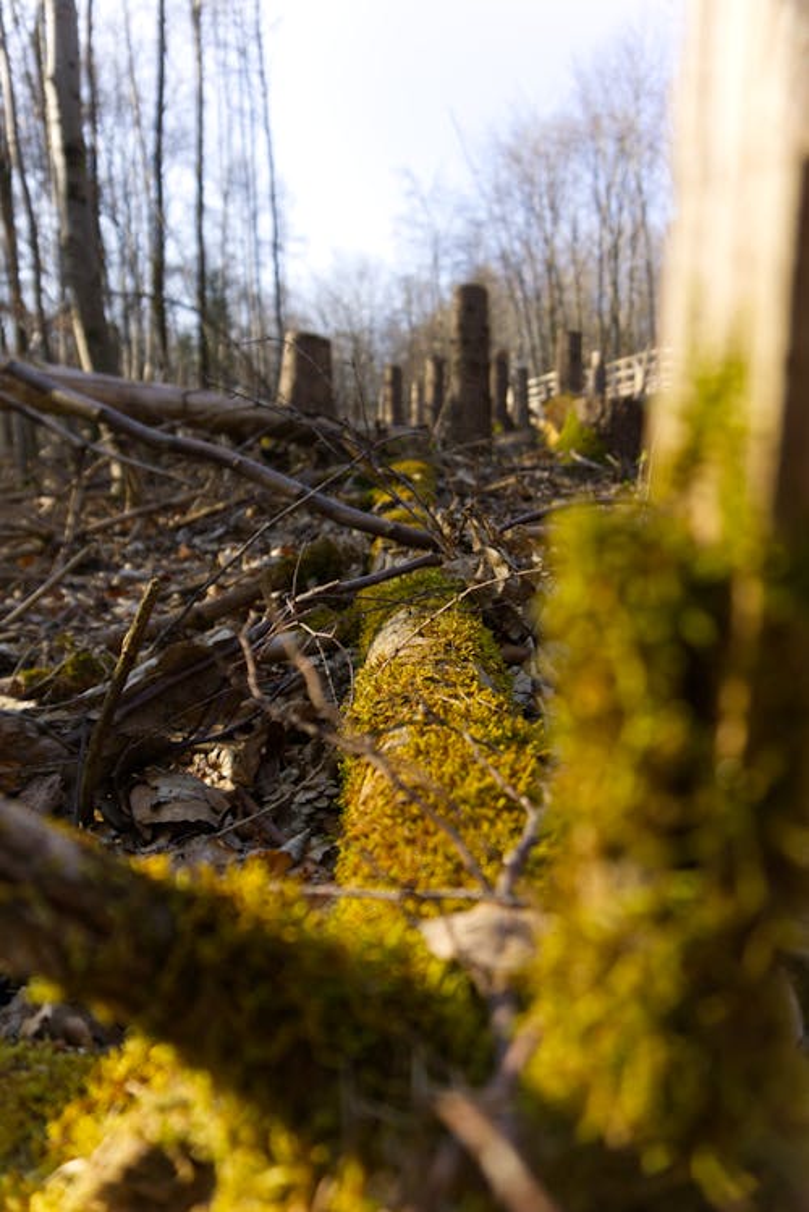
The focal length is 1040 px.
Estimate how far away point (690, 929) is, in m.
0.579
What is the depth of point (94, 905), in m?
0.634
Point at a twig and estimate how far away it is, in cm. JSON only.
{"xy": [112, 699], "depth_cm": 105.4}
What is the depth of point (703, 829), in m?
0.578
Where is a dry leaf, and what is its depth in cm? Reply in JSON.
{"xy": [175, 801], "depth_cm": 108.3}
